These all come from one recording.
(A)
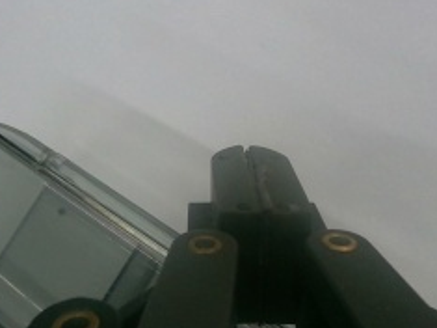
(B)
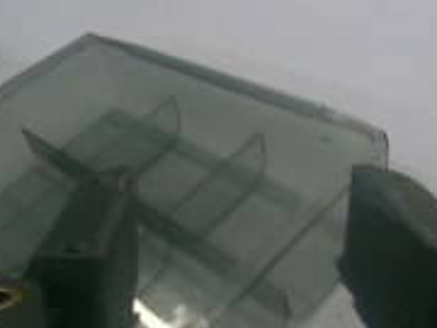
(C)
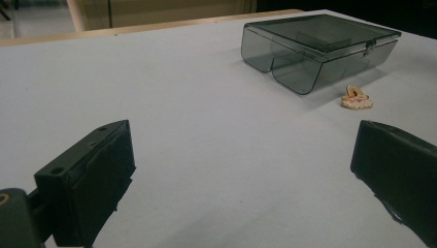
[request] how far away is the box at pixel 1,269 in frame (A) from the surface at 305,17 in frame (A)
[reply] My estimate is 0.160 meters.
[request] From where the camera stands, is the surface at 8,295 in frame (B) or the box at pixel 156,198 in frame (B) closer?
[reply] The surface at 8,295 in frame (B) is in front.
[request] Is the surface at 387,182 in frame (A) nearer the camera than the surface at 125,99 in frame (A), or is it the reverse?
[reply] The surface at 387,182 in frame (A), by the look of it.
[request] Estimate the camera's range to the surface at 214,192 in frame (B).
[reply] Roughly 0.225 meters from the viewpoint.
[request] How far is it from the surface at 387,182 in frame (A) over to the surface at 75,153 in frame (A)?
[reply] approx 0.123 meters
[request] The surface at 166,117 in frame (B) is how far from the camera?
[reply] Roughly 0.288 meters.
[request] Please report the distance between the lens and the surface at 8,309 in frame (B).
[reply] It's about 0.069 meters away.
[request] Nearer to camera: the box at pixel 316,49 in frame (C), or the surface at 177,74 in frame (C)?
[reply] The box at pixel 316,49 in frame (C) is closer.
